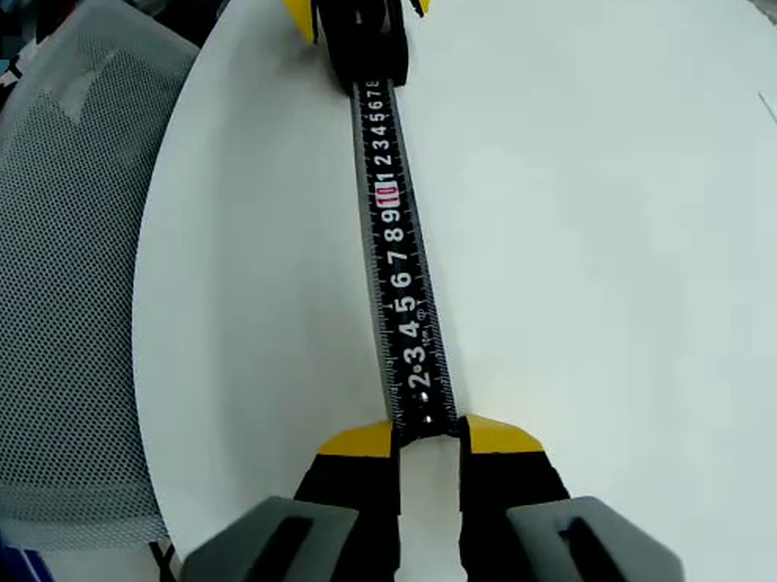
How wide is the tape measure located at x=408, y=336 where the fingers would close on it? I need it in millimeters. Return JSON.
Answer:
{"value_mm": 24}
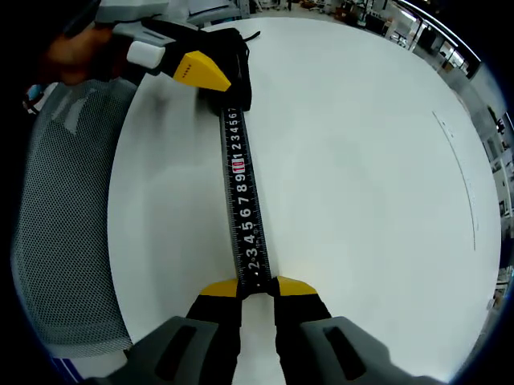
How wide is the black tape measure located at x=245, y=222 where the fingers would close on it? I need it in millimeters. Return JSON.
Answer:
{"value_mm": 23}
